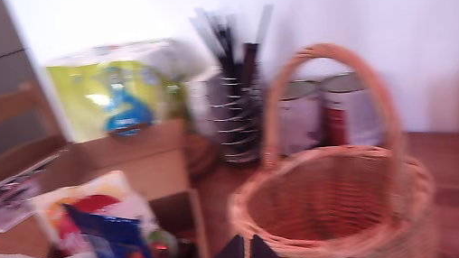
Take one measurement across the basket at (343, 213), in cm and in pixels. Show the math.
Real size ≈ 18.1 cm
Edges: (262, 162), (433, 208)
Apparent size = √((433 − 262)² + (208 − 162)²) = 177 px
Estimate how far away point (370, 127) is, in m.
0.706
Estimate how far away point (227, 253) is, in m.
0.115
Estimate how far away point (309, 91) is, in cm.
71.3
